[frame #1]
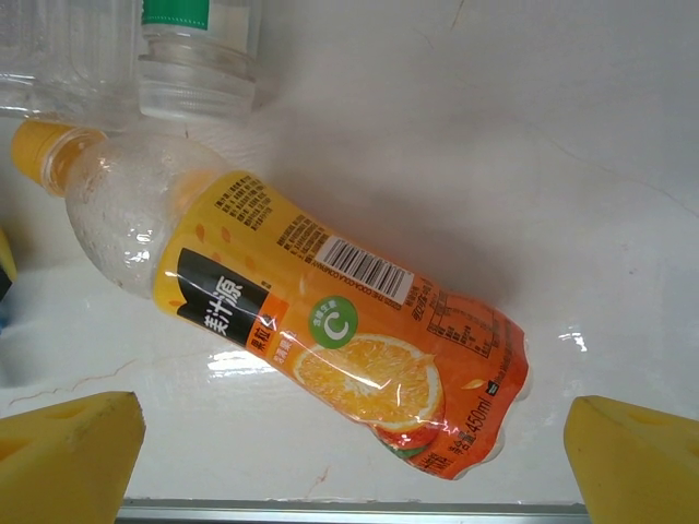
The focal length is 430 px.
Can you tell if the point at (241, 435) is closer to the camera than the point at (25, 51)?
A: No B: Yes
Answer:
A
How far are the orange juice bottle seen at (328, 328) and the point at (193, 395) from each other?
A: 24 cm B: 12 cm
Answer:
B
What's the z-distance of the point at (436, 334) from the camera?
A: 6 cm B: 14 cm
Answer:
B
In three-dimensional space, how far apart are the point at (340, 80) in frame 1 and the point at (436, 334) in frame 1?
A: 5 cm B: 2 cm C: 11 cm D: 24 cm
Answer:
C
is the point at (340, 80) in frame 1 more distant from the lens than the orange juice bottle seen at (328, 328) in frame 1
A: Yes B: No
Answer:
A
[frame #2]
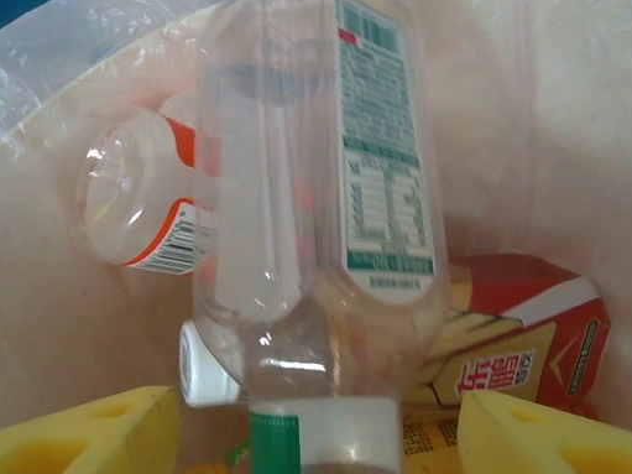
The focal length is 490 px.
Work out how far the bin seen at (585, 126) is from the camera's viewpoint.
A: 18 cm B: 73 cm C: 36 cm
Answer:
A
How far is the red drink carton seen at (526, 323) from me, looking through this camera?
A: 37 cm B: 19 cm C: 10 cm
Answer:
B
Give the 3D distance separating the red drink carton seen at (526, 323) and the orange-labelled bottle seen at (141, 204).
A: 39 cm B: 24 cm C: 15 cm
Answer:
C
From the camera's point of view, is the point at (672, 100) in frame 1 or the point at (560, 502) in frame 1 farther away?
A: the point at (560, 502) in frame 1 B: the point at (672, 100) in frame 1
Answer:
A
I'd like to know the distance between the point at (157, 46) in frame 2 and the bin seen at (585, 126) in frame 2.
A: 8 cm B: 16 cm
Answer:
B
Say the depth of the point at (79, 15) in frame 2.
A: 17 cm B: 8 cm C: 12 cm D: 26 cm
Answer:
A
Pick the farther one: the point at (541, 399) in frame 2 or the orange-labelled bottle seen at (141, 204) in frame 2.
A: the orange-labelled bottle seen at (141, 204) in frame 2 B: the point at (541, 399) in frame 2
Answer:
B
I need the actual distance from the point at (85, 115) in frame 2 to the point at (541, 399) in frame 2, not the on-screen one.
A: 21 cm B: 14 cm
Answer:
A
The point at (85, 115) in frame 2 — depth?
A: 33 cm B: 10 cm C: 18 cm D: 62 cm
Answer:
C
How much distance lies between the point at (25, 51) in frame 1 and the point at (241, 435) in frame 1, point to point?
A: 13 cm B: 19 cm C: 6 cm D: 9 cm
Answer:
B
